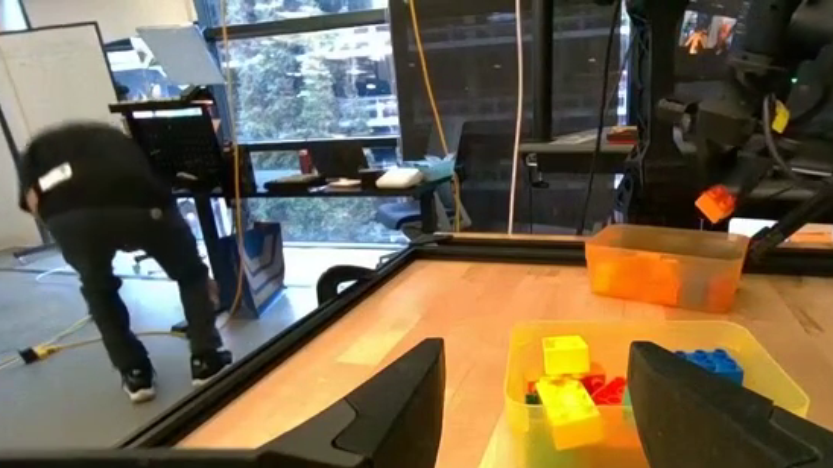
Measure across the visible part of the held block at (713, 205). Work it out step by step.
Actual span ≈ 3.7 cm
Edge pixels: (704, 216), (729, 190)
Span in pixels = √((729 - 704)² + (216 - 190)²) = 36 px
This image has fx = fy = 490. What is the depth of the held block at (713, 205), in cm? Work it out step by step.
Depth = focal length · actual span / span in pixels = 490 · 3.7 / 36 = 50.4 cm
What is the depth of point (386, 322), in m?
0.59
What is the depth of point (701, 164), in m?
0.54
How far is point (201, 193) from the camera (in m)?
2.29
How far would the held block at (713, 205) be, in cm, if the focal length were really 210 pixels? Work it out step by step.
Depth = focal length · actual span / span in pixels = 210 · 3.7 / 36 = 21.6 cm
